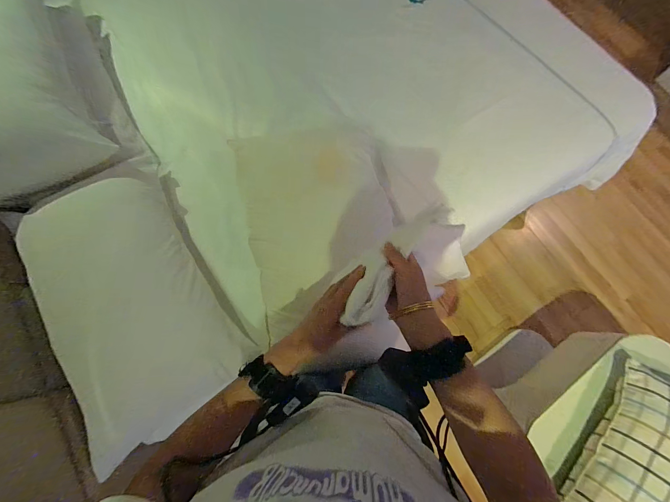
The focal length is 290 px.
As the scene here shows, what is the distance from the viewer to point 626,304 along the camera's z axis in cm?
124.4

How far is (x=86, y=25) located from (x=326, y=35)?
0.843 meters

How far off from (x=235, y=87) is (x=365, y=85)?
461 mm

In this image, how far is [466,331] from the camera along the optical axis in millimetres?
1286

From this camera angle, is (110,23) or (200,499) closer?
(200,499)

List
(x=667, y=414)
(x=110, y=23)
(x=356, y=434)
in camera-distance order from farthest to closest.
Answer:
(x=110, y=23) > (x=667, y=414) > (x=356, y=434)

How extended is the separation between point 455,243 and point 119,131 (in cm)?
111.2

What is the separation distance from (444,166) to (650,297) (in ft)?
4.261

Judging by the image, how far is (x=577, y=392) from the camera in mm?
728

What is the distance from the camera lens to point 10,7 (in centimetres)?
79.4

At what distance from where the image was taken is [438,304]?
1.260m

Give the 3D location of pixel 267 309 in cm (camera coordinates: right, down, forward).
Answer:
(-17.7, 15.5, 75.5)

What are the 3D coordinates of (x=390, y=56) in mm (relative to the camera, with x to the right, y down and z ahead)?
(207, -723, 1057)

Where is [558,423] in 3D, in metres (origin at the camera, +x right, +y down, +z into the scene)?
(0.553, 0.428, 0.709)

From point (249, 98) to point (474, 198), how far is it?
926 mm

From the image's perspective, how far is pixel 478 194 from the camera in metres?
1.130

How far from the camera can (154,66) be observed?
3.345 ft

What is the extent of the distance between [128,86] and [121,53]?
0.158 m

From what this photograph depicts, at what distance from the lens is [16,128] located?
33.62 inches

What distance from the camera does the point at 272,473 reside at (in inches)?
9.09

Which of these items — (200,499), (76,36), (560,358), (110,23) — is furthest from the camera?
(110,23)

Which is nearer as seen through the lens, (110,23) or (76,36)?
(76,36)

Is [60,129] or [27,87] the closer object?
[27,87]
